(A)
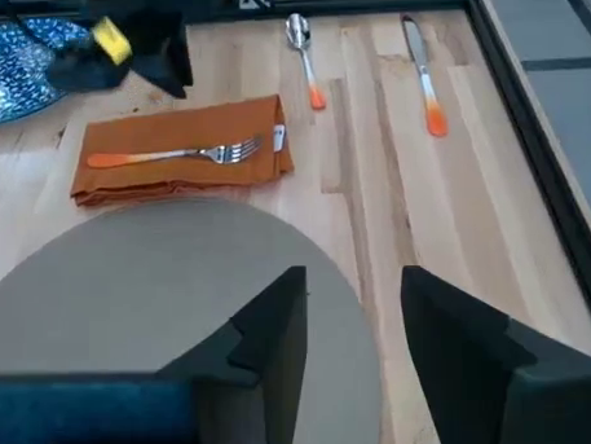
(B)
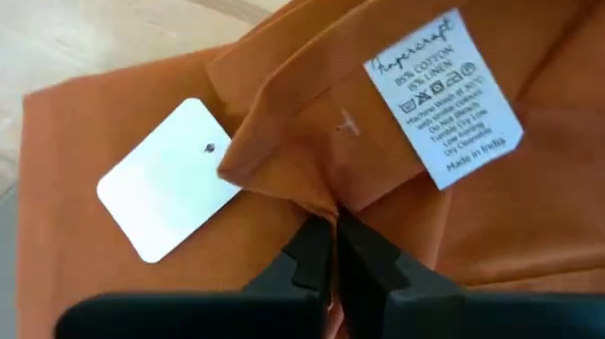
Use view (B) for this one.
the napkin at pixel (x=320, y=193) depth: 103mm
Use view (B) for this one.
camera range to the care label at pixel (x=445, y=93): 96mm
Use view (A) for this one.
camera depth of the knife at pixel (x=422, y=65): 538mm
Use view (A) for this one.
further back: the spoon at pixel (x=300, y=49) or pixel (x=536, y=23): Pixel (x=536, y=23)
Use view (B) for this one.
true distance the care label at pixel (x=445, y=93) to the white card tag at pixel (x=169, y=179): 95mm
